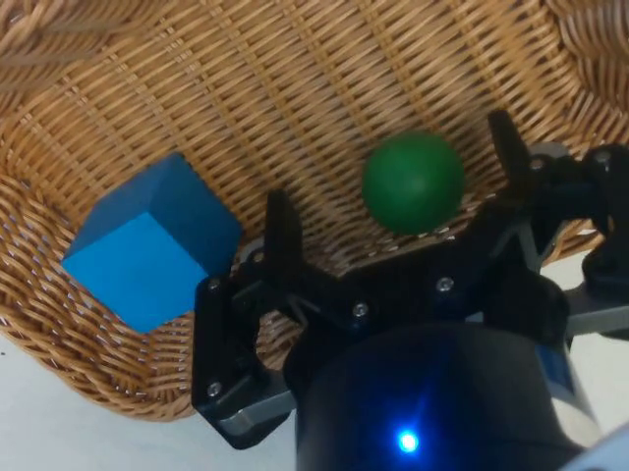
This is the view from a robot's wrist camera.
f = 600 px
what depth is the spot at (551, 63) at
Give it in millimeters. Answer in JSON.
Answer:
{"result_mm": 251}
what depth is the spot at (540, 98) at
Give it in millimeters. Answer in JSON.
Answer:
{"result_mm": 259}
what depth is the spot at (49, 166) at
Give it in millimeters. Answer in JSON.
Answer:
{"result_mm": 285}
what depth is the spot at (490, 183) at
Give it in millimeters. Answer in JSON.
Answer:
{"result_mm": 283}
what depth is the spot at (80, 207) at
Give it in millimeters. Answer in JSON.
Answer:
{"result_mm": 298}
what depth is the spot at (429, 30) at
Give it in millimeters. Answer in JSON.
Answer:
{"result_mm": 245}
